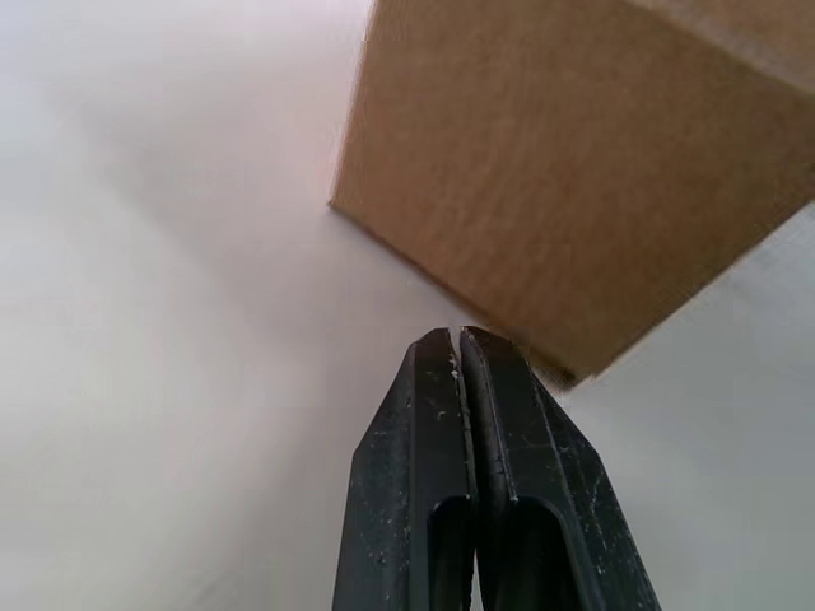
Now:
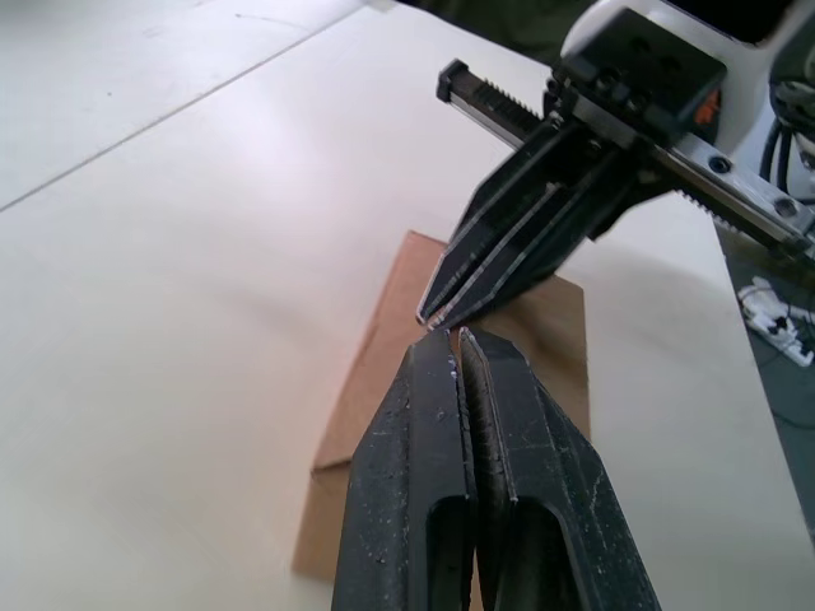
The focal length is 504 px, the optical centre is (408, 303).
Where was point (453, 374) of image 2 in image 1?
on the gripper
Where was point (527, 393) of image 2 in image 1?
on the gripper
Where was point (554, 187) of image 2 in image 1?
moved
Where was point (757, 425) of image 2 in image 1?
out of view
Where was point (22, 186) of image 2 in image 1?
out of view
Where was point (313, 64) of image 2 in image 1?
out of view
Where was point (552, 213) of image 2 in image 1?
moved
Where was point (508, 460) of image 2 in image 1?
on the gripper
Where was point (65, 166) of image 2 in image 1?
out of view
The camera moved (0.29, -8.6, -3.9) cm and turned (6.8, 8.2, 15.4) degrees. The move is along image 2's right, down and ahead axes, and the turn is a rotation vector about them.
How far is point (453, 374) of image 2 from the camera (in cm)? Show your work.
Match in image 1: it moves with the camera, so can't triangulate
Depth ≈ 7.5 cm
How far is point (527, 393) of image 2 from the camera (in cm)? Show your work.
Match in image 1: it moves with the camera, so can't triangulate
Depth ≈ 7.0 cm
